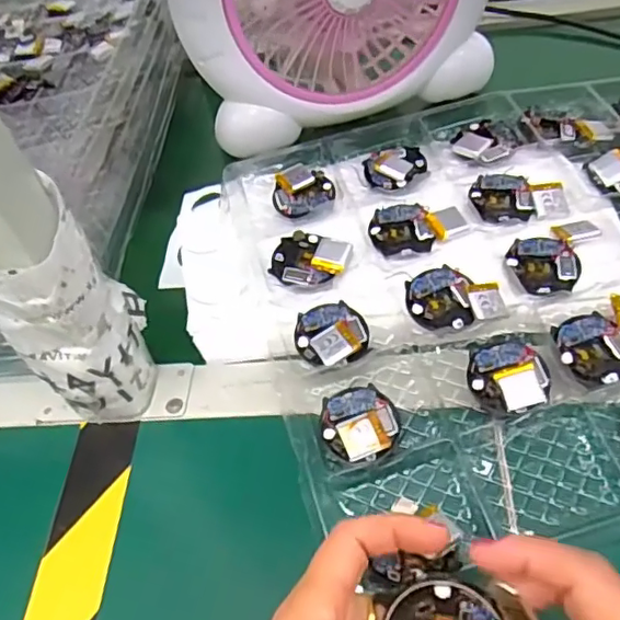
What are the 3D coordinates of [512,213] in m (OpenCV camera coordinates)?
(0.130, -0.063, 0.401)

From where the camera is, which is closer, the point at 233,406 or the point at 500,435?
the point at 500,435

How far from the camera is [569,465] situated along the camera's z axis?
318 mm

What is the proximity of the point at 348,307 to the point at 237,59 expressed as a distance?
23.3cm

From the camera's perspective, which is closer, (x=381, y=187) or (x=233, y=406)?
(x=233, y=406)

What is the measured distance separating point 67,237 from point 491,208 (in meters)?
0.260

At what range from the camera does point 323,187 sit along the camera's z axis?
1.408 ft

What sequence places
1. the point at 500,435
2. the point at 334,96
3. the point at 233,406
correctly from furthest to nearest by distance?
the point at 334,96
the point at 233,406
the point at 500,435

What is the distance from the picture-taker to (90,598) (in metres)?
0.322

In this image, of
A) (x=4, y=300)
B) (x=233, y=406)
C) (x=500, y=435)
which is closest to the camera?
(x=4, y=300)

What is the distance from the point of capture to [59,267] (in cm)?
29.3

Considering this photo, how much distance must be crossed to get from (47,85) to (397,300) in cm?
36.1

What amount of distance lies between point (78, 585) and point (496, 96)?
0.424 m

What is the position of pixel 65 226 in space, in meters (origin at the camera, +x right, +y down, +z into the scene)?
(-0.115, -0.040, 0.293)

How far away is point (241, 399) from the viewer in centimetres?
38.7

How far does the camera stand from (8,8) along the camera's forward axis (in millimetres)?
627

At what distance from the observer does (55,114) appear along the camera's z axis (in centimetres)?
50.4

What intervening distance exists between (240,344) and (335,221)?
0.102 metres

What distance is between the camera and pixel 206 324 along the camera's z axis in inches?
15.62

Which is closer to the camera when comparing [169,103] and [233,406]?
[233,406]

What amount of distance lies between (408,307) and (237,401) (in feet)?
0.395

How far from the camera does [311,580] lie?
0.749 feet

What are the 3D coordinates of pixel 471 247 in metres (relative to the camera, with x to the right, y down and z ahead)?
(0.101, -0.039, 0.389)
